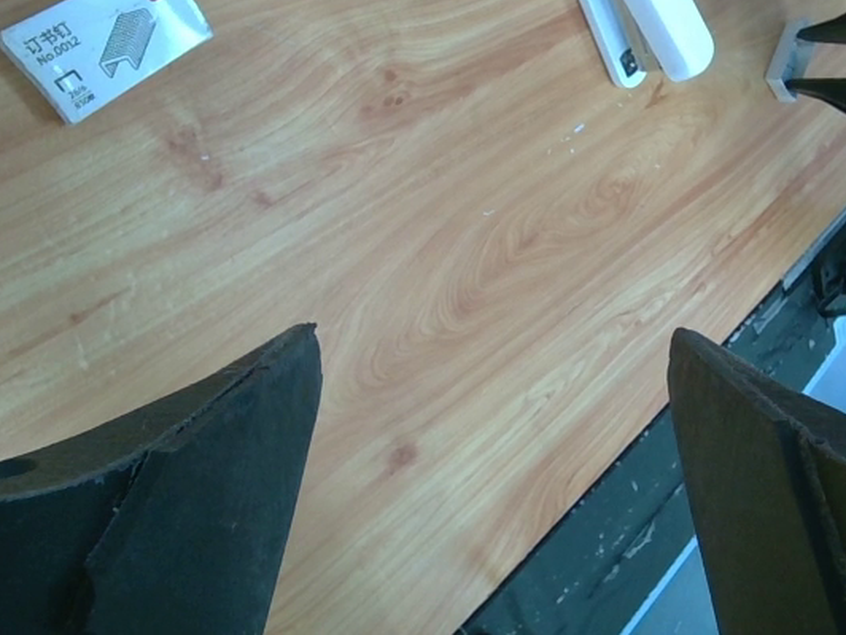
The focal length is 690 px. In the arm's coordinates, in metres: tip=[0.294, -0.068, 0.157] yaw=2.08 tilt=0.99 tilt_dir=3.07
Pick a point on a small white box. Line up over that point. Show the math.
Small white box: at (108, 37)
Where the gripper would land: (239, 264)
Offset right in the picture ≈ -0.046 m
Offset up in the picture ≈ 0.076 m
Picture right, in the arm's axes = (cos(yaw), sin(yaw)) = (cos(2.08), sin(2.08)) = (-0.487, 0.873)
Picture up, in the arm's axes = (-sin(yaw), cos(yaw)) = (-0.873, -0.487)
Move = offset right × picture right + offset up × picture up = -0.046 × (-0.487, 0.873) + 0.076 × (-0.873, -0.487) = (-0.044, -0.077) m
Target = tip + move = (0.294, -0.068) + (-0.044, -0.077) = (0.250, -0.145) m
Length of the move = √((-0.044)² + (-0.077)²) = 0.089 m
Lined up before the move (within 0.02 m)? 0.089 ≥ 0.02, so no
